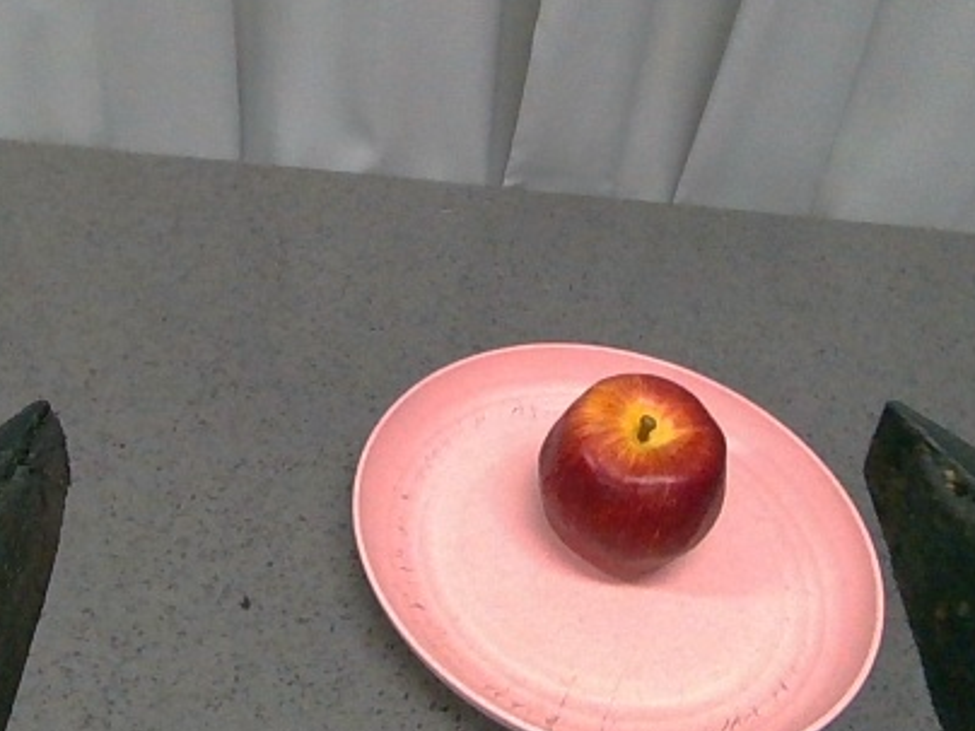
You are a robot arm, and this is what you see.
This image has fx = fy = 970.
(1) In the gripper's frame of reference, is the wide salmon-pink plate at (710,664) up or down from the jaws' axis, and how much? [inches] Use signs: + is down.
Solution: 11
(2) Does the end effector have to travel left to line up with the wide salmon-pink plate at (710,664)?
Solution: No
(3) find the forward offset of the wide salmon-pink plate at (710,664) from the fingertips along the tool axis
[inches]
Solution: 7
